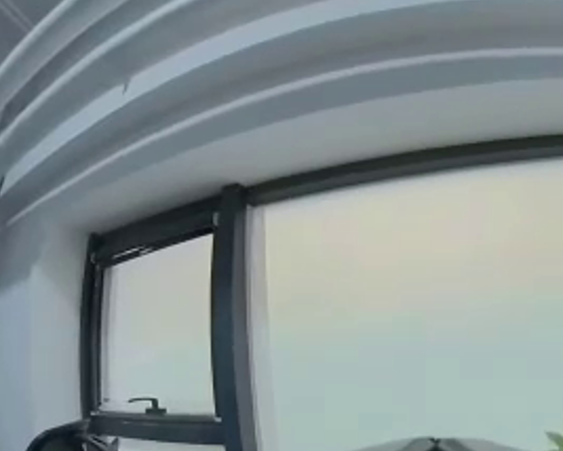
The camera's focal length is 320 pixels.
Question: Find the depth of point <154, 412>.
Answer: 124.1 cm

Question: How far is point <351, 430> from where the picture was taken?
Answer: 88.5 cm

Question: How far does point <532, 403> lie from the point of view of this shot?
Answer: 62.2 cm

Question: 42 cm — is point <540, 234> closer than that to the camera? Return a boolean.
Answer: false

